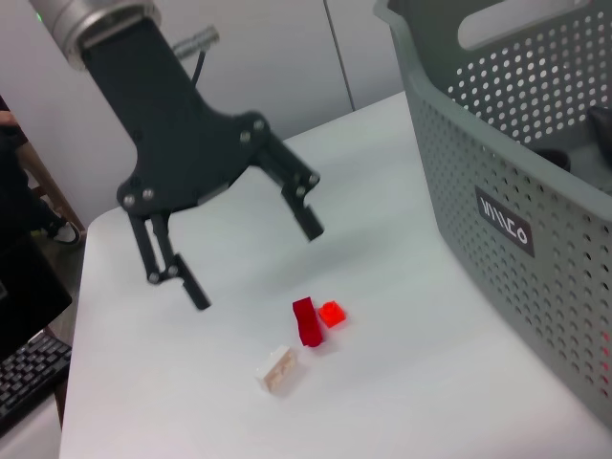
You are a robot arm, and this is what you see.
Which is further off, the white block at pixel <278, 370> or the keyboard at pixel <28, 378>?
keyboard
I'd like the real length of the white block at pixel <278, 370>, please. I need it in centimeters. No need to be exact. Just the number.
3
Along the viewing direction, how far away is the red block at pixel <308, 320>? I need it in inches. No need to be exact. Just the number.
17
